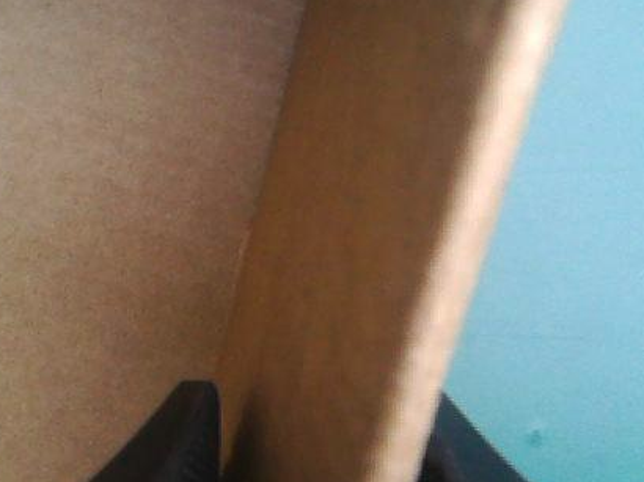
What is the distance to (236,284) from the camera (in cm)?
16.5

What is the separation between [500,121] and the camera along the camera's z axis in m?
0.073

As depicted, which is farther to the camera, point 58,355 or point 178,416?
point 58,355

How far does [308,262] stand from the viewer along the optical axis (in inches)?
4.47

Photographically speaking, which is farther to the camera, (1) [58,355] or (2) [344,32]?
(1) [58,355]

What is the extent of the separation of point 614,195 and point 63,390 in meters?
0.128

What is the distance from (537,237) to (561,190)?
0.011 meters

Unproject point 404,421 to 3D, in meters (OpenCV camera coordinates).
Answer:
(0.008, 0.018, 0.078)

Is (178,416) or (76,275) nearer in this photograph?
(178,416)

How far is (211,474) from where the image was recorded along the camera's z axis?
0.355 feet

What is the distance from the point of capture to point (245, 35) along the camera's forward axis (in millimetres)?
155

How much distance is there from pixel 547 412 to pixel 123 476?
121 mm

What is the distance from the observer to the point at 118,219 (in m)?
0.159

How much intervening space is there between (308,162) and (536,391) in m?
0.090

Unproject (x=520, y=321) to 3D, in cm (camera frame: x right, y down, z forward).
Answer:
(4.5, 1.8, 17.7)

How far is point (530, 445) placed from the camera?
0.184m

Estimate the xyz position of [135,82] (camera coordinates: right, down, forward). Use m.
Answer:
(-0.037, -0.032, 0.154)

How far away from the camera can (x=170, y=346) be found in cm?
16.6

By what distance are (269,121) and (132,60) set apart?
0.097ft

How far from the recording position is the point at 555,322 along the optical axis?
178 mm
